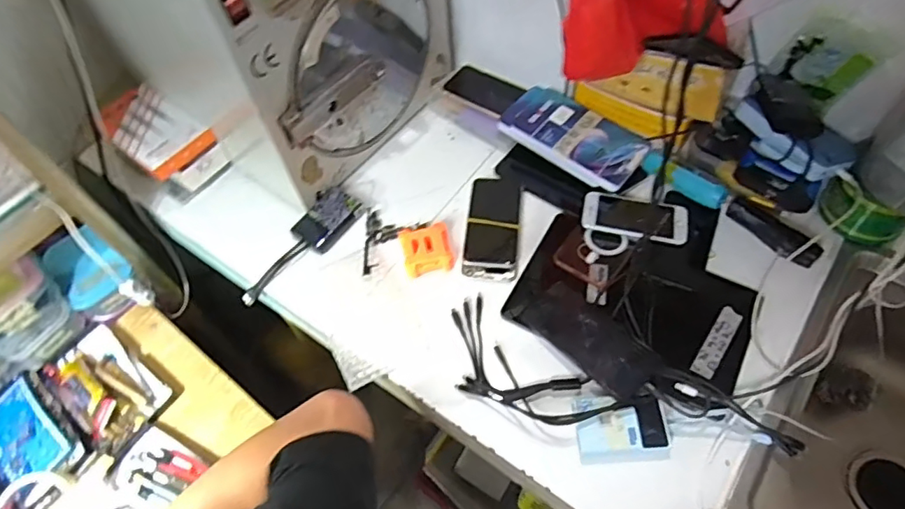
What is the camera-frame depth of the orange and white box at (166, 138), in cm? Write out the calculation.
Edge pixels: (109, 102), (192, 163)
Real span parallel to the image plane ≈ 15.5 cm
Apparent span = sqrt((192 - 109)^2 + (163 - 102)^2) = 103 px
Focal length ≈ 550 px
Depth = focal length * real span / apparent span = 550 * 15.5 / 103 = 82.8 cm
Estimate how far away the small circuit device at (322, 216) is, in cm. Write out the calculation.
Edge pixels: (349, 193), (307, 246)
Real span parallel to the image plane ≈ 9.9 cm
Apparent span = sqrt((349 - 307)^2 + (246 - 193)^2) = 68 px
Depth = focal length * real span / apparent span = 550 * 9.9 / 68 = 80.1 cm
